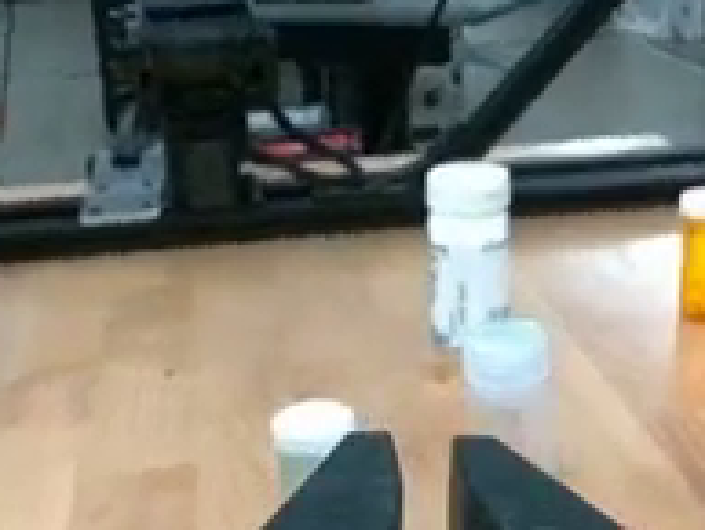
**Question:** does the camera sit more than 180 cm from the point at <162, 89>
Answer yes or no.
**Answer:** No

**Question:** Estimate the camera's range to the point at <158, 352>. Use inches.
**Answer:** Somewhere near 23.3 in.

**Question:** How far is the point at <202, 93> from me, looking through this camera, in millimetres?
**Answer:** I'd estimate 746 mm.

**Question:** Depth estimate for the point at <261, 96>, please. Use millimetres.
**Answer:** 750 mm.

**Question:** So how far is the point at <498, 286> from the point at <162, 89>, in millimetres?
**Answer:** Around 278 mm, point to point.

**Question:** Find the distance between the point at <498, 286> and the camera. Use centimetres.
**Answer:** That's 57.1 cm.

